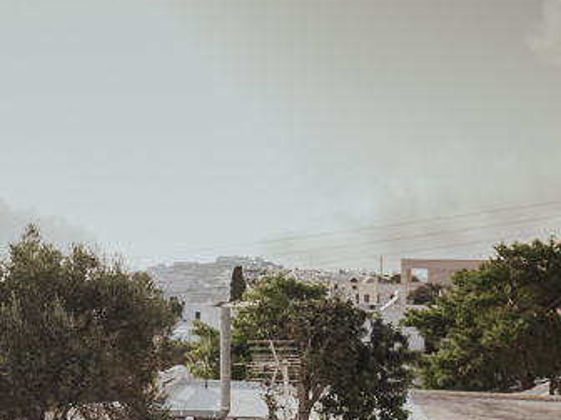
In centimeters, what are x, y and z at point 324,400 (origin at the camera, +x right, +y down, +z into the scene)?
(118, 519, 1949)

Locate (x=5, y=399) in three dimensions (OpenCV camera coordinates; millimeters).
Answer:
(-5202, 3585, 13099)

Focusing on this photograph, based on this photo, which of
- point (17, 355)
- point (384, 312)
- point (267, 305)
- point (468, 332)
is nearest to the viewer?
point (17, 355)

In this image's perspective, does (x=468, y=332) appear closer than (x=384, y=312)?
Yes

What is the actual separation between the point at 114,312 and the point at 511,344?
57.7 ft

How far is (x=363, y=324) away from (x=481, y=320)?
993 centimetres

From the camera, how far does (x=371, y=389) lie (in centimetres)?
1879

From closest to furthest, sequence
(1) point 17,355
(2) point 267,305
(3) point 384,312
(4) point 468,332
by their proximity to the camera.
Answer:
(1) point 17,355 < (2) point 267,305 < (4) point 468,332 < (3) point 384,312

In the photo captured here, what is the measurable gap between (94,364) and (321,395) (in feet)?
31.5

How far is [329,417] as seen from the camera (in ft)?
66.0

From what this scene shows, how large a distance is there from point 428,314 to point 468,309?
300 centimetres

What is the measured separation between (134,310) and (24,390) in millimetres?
2661

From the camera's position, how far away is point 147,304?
574 inches

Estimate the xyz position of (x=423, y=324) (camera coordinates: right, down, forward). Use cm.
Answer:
(621, 507, 3229)

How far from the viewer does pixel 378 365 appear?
62.7ft

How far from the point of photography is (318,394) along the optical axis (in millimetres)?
19848

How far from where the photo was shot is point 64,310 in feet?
43.7

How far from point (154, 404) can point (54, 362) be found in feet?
9.54

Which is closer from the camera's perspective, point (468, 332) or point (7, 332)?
point (7, 332)

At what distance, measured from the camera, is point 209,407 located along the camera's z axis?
24.0 meters

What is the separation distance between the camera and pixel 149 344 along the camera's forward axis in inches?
575

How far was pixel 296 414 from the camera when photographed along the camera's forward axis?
21.2 metres
